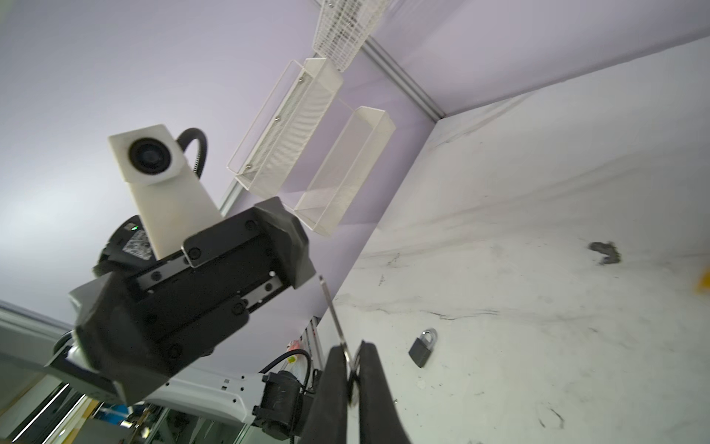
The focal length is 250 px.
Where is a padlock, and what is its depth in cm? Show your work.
Pixel: (420, 352)
Edges: (414, 362), (433, 329)
Span in pixels = √((433 − 414)² + (362 − 329)²) = 38 px
Actual span ≈ 5.6 cm
Distance = focal length × actual span / span in pixels = 250 × 5.6 / 38 = 36.8 cm
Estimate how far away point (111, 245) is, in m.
0.211
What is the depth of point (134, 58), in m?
0.564
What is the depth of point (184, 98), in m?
0.602
